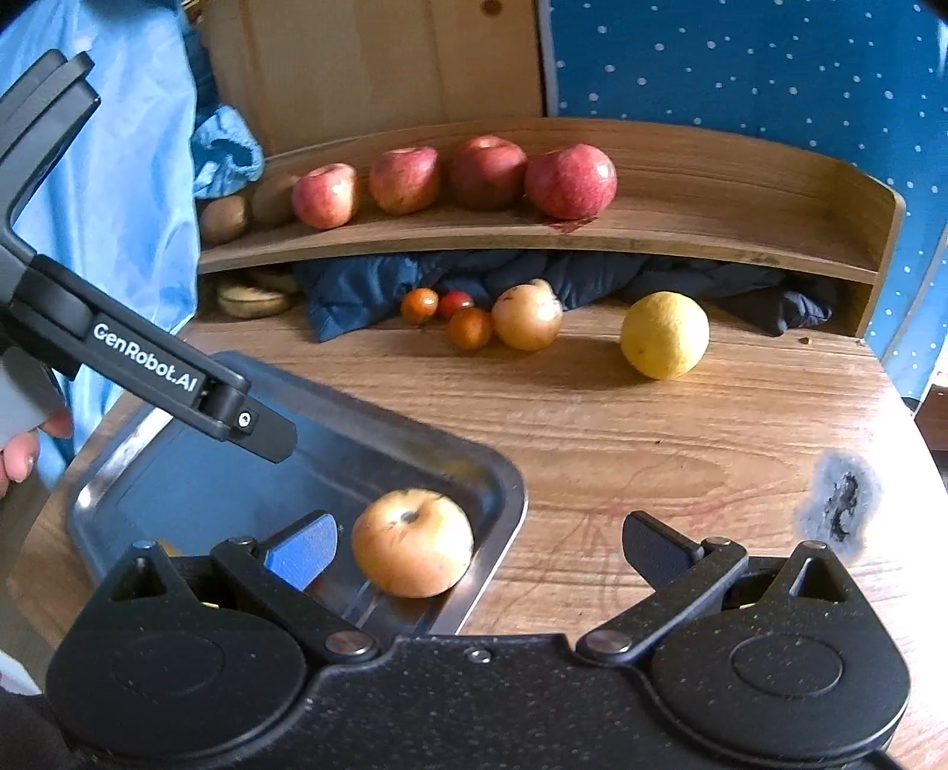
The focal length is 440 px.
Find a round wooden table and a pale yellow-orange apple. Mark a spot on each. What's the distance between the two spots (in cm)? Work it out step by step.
Round wooden table: pixel (652, 439), depth ~ 24.2 cm
Pale yellow-orange apple: pixel (412, 542), depth ~ 16.5 cm
Gap across the image ~ 13.0 cm
Depth gap = 24.2 - 16.5 = 7.7 cm
Straight-line distance = sqrt(gap across the image**2 + depth gap**2) = sqrt(13.0**2 + 7.7**2) = 15.1 cm
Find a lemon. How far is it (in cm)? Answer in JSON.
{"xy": [665, 335], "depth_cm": 24.1}
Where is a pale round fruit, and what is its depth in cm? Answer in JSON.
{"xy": [526, 317], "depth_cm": 28.4}
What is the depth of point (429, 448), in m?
0.241
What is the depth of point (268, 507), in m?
0.233
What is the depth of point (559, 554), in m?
0.200
